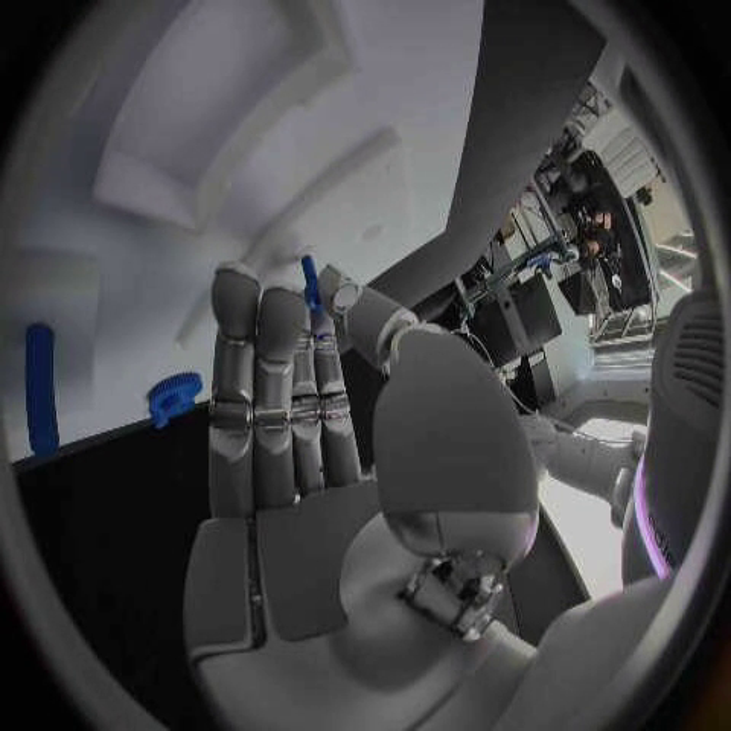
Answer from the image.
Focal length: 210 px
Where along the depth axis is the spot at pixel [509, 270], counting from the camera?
About 85.9 cm
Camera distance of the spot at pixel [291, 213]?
About 9.0 cm
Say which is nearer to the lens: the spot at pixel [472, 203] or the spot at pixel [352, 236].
The spot at pixel [352, 236]
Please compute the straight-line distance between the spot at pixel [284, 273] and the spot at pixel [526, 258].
About 116.3 cm
